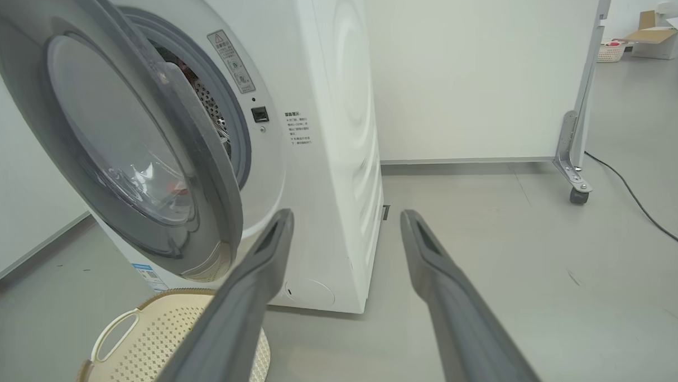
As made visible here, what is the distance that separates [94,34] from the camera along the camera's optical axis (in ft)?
0.791

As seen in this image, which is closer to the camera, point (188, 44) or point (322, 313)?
point (188, 44)

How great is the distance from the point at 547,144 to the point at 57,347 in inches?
56.59

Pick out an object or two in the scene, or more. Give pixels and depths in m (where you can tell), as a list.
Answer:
- castor [579,195]: 0.735 m
- door [145,160]
- cardboard box [662,42]

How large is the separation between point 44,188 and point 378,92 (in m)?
1.195

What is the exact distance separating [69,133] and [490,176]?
1113mm

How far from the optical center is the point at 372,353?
1.598 ft

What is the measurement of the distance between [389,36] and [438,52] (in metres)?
0.142

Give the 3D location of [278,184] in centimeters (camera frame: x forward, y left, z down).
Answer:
(42.4, 9.5, -1.0)

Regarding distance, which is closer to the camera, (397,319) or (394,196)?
(397,319)

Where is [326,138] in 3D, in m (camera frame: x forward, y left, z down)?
(0.368, 0.017, -0.069)

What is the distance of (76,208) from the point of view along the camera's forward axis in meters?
1.021

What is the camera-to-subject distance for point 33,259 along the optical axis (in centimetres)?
96.1

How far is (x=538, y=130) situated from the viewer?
80.1cm

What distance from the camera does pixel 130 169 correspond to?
501mm

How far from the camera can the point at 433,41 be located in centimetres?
76.2

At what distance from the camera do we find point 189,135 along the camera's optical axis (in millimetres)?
261

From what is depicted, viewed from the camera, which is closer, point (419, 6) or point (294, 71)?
point (294, 71)
